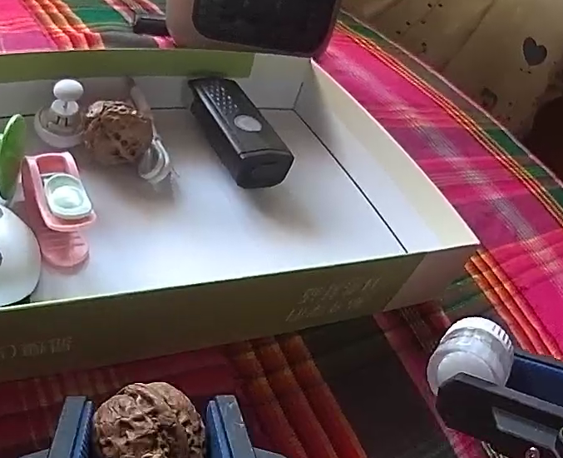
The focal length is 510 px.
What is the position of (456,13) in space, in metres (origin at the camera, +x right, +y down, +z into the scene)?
(0.288, -0.332, 0.723)

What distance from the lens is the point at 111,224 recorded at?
188 millimetres

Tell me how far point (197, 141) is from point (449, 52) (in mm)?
638

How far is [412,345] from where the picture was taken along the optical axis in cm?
19.8

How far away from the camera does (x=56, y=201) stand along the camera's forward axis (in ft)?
0.51

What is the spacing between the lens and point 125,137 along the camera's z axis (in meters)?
0.20

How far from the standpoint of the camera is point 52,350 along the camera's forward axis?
0.12m

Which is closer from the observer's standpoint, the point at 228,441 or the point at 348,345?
the point at 228,441

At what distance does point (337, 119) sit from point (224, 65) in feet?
0.21

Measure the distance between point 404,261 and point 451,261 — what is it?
3.4 centimetres

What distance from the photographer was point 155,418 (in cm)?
10.1

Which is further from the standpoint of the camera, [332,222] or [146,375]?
[332,222]

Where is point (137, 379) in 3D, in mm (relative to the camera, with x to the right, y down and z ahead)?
(-43, 46, 146)

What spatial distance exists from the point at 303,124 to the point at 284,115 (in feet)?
0.04

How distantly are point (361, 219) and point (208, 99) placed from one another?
9.2cm

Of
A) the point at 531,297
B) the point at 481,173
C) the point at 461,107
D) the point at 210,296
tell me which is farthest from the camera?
the point at 461,107

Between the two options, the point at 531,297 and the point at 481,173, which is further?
the point at 481,173

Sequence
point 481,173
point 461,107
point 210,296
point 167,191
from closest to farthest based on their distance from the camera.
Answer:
point 210,296, point 167,191, point 481,173, point 461,107

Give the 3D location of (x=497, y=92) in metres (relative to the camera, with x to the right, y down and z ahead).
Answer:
(0.414, -0.255, 0.877)

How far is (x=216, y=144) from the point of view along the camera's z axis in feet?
0.77

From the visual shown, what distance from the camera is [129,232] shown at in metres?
0.19

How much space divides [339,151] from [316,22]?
11.1 centimetres

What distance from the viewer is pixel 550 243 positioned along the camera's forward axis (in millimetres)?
309
